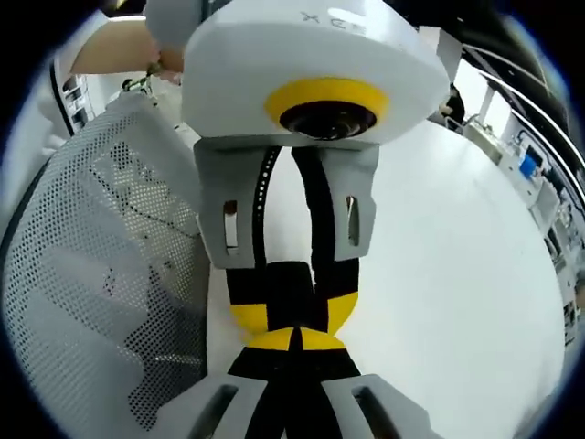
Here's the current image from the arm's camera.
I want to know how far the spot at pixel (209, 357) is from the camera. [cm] 11.9
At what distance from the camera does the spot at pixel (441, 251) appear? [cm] 19.0
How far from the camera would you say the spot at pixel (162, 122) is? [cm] 14.3
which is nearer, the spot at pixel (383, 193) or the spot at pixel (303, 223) spot at pixel (303, 223)
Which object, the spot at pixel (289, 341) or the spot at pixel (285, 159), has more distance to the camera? spot at pixel (285, 159)
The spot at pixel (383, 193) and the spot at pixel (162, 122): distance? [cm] 28.7
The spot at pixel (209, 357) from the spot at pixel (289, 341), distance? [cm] 8.4
